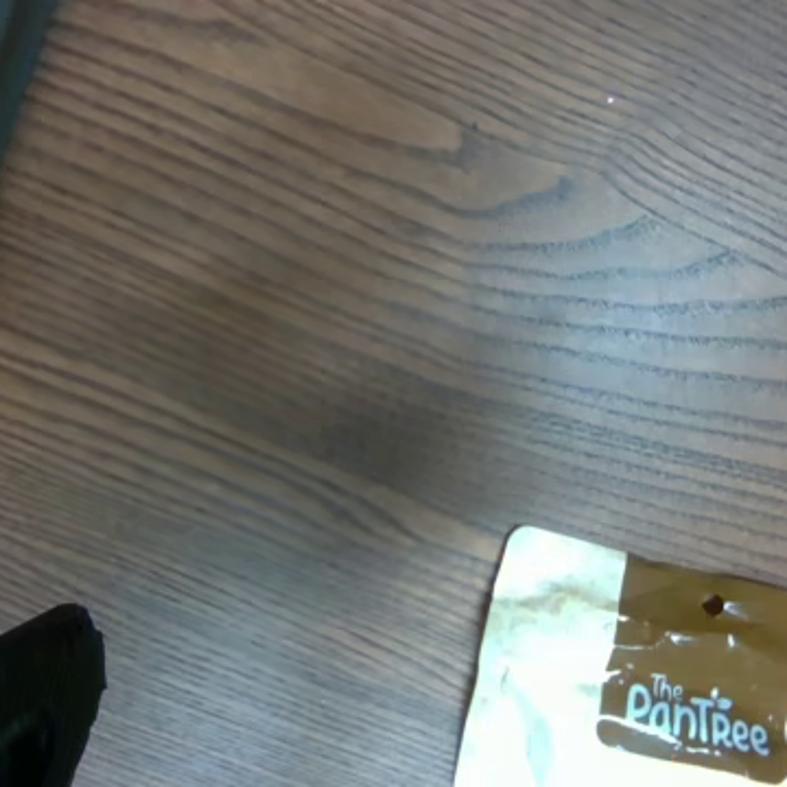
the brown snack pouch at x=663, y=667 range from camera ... 26 cm
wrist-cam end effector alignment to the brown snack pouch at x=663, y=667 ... 8 cm to the right / 14 cm down
